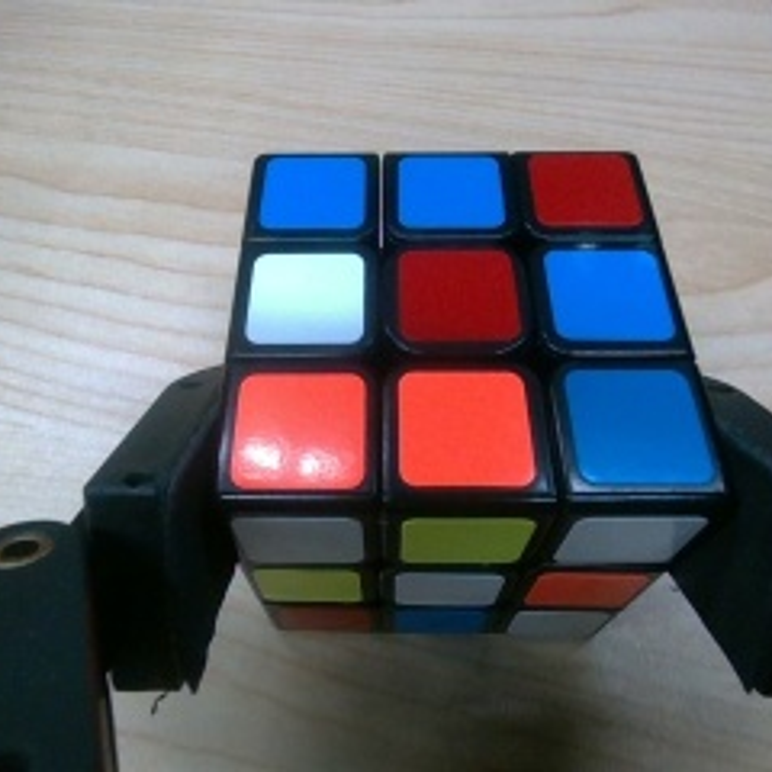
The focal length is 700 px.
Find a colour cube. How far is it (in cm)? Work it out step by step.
Pixel: (474, 471)
Endpoints: (229, 394), (702, 394)
Size in pixels = 702 - 229 = 473 px
Real size: about 5.2 cm
Depth = focal length * real size / size in pixels = 700 * 5.2 / 473 = 7.7 cm
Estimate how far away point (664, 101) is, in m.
0.197
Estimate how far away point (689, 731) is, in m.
0.111
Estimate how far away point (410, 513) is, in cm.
7.2
